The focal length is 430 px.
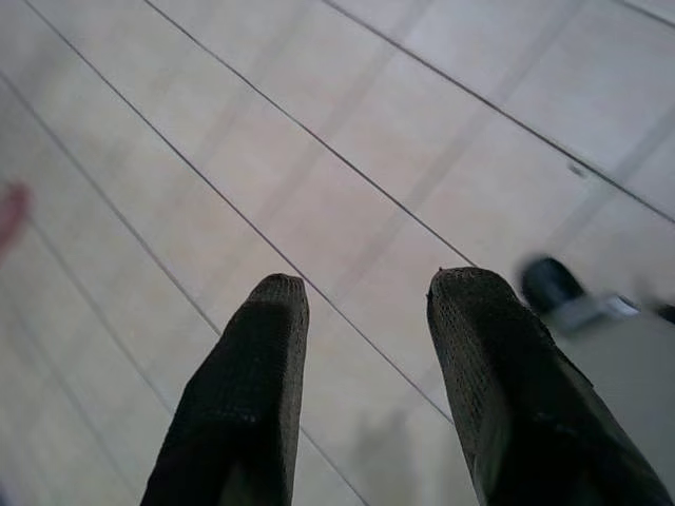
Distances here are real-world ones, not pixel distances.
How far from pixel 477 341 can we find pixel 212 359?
42mm

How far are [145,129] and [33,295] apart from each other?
0.471m

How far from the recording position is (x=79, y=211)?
2.854 feet

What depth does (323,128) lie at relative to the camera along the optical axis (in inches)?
26.95

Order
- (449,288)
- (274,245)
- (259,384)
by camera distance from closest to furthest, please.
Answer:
(259,384)
(449,288)
(274,245)

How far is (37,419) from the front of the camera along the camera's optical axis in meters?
0.931

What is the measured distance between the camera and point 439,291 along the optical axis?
8.8cm

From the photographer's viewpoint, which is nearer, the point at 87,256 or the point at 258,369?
the point at 258,369

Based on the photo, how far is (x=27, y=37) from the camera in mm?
950

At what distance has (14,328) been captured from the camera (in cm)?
97.5

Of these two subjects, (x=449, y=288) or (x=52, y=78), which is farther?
(x=52, y=78)

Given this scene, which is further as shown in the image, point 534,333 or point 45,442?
point 45,442

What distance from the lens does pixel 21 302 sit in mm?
961

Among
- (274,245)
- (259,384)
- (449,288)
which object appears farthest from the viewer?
(274,245)

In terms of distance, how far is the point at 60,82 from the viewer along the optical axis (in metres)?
0.901

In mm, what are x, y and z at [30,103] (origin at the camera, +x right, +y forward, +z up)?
(-692, 951, 330)

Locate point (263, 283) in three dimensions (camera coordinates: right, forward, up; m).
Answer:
(-0.016, 0.089, -0.006)

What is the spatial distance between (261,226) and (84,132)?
46.5cm

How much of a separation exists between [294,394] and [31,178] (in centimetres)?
112.5

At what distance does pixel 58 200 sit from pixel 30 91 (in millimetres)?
272

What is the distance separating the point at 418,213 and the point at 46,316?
823 mm

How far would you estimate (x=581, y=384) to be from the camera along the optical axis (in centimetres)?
6.2

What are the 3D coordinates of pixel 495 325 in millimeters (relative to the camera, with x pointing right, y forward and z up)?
(25, 69, -12)
